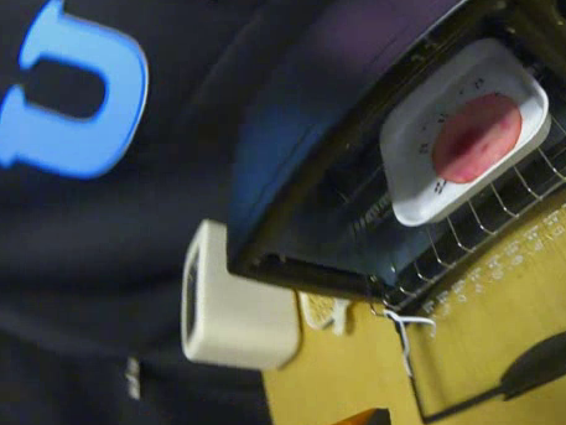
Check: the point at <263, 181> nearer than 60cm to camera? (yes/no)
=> Yes.
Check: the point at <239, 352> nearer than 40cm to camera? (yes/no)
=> No.
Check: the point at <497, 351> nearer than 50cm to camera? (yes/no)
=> Yes.
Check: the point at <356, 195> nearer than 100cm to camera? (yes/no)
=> Yes.
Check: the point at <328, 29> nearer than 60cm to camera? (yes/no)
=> Yes.
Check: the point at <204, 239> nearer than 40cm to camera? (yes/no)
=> No.
